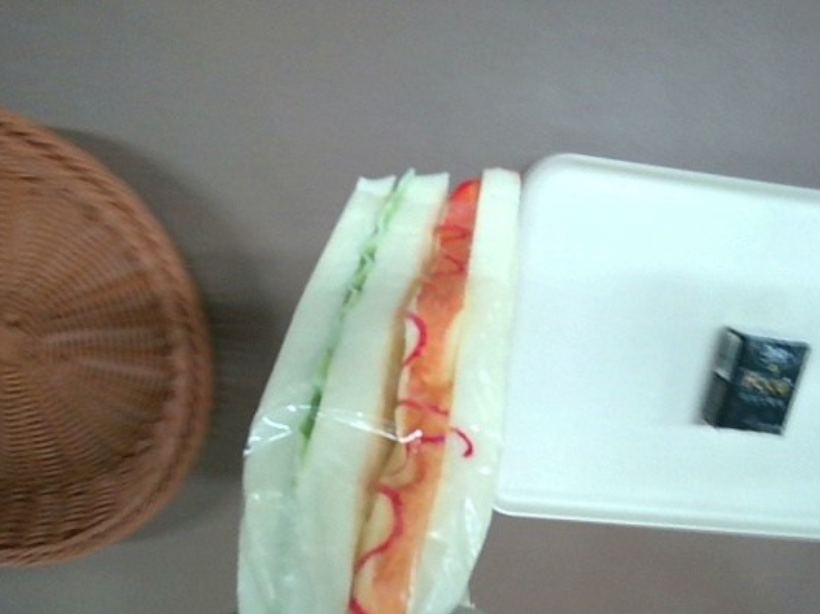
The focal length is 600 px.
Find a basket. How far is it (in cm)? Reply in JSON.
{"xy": [53, 341], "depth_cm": 39.7}
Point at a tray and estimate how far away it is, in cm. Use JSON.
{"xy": [628, 388], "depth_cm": 44.8}
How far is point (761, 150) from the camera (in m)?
0.403
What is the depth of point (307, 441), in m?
0.117
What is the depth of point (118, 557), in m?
0.465
